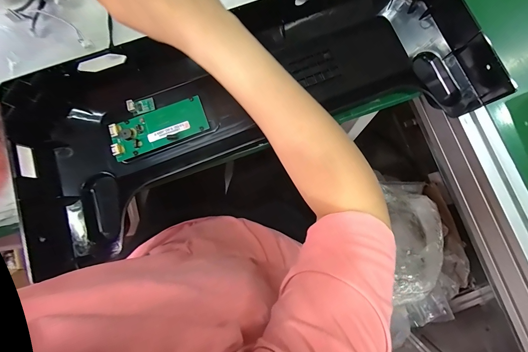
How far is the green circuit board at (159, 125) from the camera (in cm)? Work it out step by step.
Endpoints: (110, 146), (204, 111)
Physical size ~ 12.0 cm
Apparent size = sqrt((204 - 110)**2 + (146 - 111)**2) = 100 px
Focal length ~ 280 px
Depth = focal length * physical size / apparent size = 280 * 12.0 / 100 = 33.6 cm
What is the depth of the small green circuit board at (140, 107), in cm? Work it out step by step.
Endpoints: (127, 108), (155, 104)
Physical size ~ 3.4 cm
Apparent size = sqrt((155 - 127)**2 + (108 - 104)**2) = 28 px
Depth = focal length * physical size / apparent size = 280 * 3.4 / 28 = 34.0 cm
